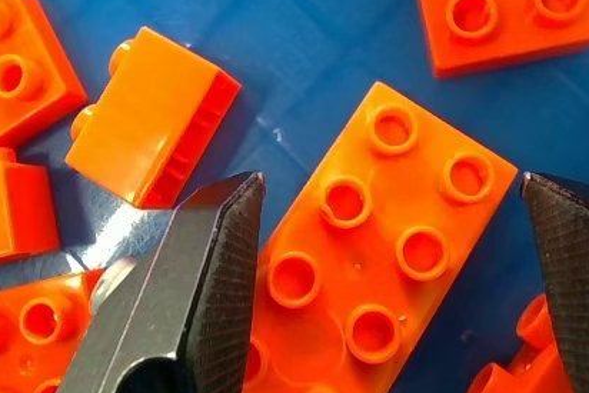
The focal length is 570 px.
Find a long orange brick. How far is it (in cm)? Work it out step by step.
Location: (373, 276)
Edge pixels: (274, 232), (428, 325)
Apparent span = √((428 − 274)² + (325 − 232)²) = 180 px
True span ≈ 3.1 cm
Distance = focal length × true span ÷ apparent span = 570 × 3.1 ÷ 180 = 9.8 cm
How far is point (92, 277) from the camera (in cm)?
11.7
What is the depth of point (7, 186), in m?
0.114
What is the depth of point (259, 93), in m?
0.127
